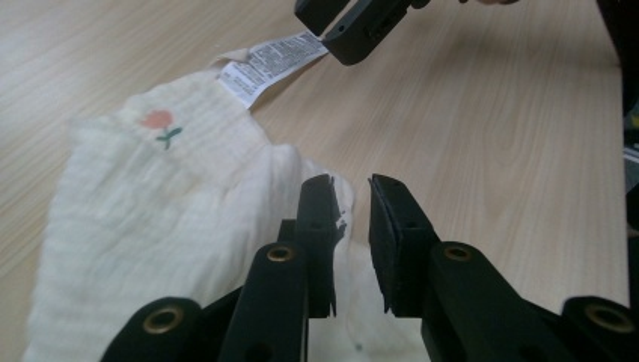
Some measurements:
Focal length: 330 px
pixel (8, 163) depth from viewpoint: 17.2 centimeters
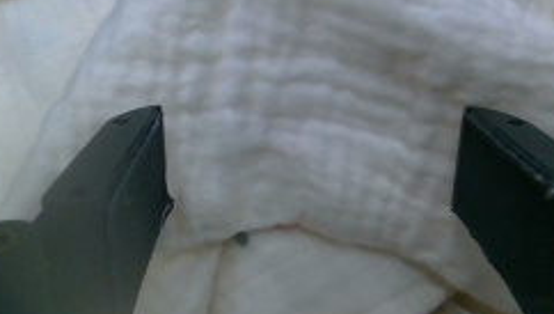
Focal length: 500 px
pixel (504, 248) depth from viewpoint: 7.9 centimeters
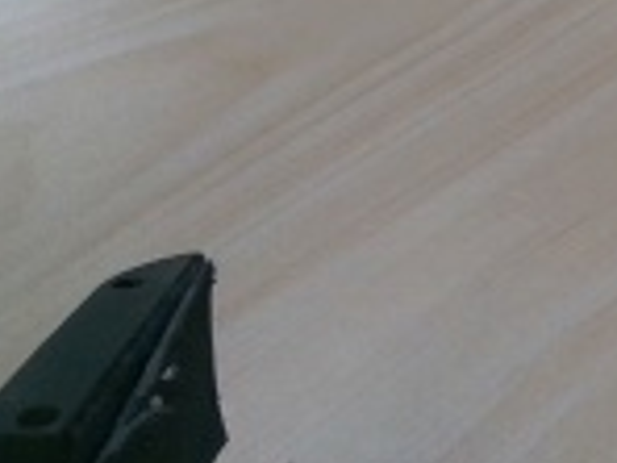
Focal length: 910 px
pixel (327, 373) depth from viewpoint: 16.9 centimeters
